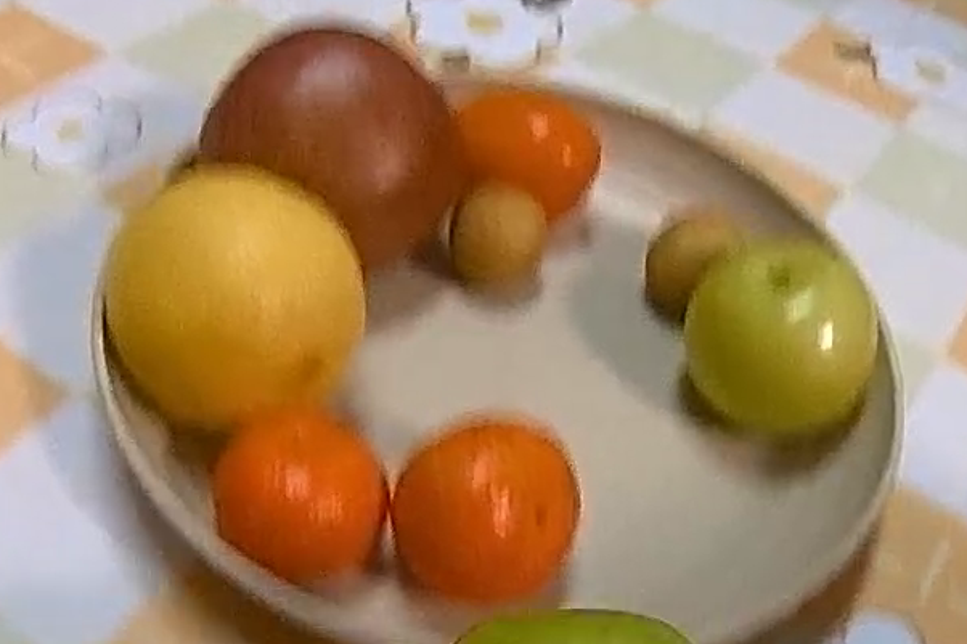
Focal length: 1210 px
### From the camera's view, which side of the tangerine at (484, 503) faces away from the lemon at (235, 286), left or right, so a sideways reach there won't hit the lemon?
right

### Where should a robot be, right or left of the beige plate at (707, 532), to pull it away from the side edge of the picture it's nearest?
left

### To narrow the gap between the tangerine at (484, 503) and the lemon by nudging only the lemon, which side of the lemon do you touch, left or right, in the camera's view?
left

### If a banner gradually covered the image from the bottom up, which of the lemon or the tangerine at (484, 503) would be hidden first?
the tangerine

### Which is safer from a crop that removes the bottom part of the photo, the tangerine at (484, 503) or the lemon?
the lemon

